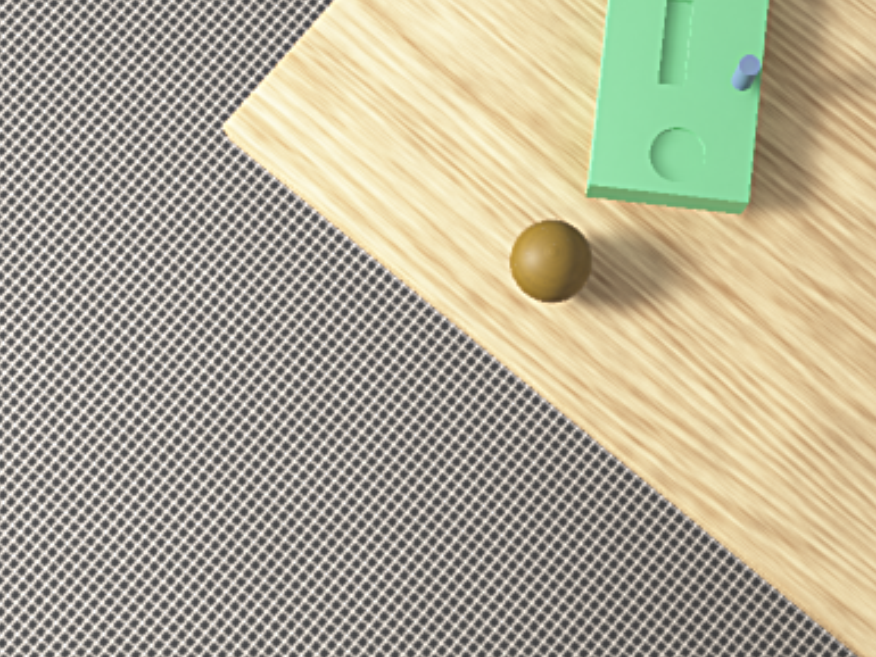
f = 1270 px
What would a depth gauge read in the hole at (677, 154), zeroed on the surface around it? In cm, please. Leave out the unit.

0.4

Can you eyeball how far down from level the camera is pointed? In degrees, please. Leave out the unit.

79

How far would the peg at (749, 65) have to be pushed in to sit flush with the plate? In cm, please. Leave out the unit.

2.8

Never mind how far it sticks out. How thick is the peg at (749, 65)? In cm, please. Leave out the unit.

1.4

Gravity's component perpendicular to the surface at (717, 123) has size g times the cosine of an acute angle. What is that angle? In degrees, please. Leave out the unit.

0

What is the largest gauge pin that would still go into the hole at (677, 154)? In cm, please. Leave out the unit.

3.9

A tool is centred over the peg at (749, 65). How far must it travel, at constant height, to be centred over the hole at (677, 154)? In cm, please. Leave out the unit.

7.0

